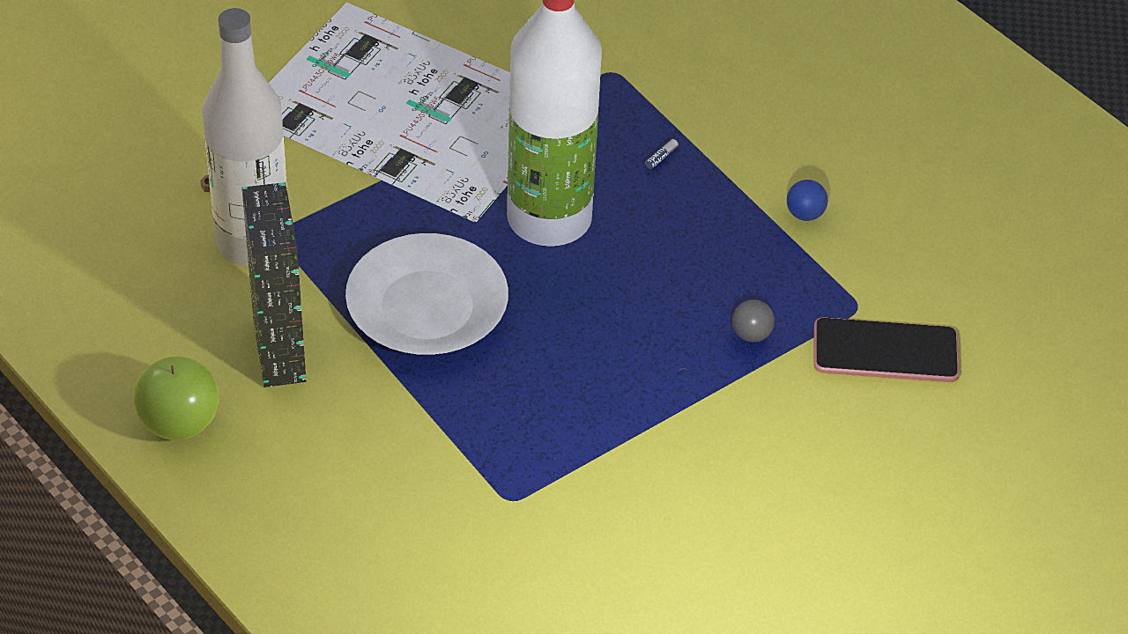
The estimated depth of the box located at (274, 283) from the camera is 2.42 meters.
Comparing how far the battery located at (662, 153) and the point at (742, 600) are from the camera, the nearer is the point at (742, 600).
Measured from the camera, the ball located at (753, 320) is 2.55 meters away.
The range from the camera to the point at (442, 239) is 2.63 meters.
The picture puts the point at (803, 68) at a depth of 2.85 meters.
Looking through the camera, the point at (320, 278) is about 2.62 meters away.
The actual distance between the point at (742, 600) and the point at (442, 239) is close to 0.51 meters.
